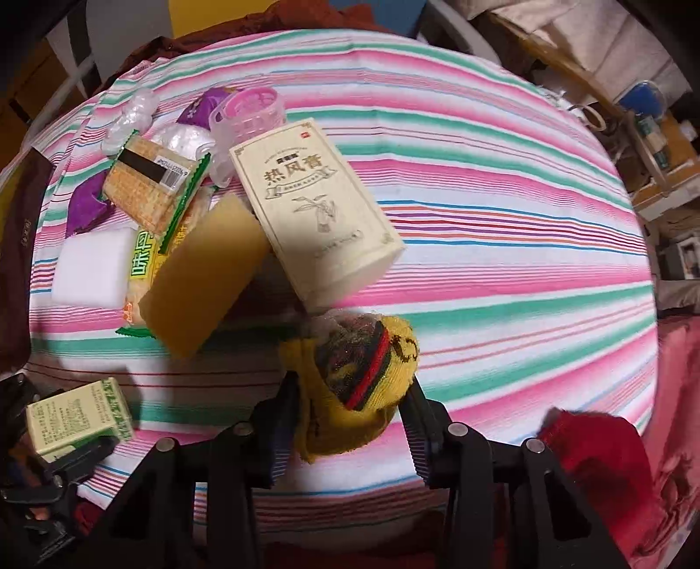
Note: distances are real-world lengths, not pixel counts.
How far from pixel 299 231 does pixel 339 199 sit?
0.024 m

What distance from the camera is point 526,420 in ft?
0.499

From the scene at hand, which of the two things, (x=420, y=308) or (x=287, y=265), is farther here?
(x=420, y=308)

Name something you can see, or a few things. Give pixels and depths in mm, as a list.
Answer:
- yellow sponge [201, 272]: 96 mm
- cream carton [319, 218]: 113 mm
- pink plastic cup [249, 117]: 112 mm
- striped tablecloth [502, 228]: 180 mm

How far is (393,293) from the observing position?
16.1 centimetres

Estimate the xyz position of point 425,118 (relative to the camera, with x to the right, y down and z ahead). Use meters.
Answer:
(0.069, -0.171, 0.194)

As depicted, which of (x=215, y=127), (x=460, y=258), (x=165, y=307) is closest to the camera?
(x=165, y=307)

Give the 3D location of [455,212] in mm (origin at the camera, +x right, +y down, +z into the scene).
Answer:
(78, -69, 178)

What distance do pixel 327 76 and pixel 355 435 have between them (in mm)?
296

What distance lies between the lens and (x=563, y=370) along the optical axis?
0.535 ft

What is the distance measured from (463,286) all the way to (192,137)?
21.6 centimetres

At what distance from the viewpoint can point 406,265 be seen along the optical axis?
0.165 meters

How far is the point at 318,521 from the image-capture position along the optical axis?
128 millimetres

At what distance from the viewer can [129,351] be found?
0.136 meters

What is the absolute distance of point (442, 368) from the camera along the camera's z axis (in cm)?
15.4

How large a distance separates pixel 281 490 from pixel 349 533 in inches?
2.12

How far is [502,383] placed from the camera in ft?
0.512

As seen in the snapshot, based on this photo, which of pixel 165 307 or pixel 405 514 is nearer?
pixel 165 307
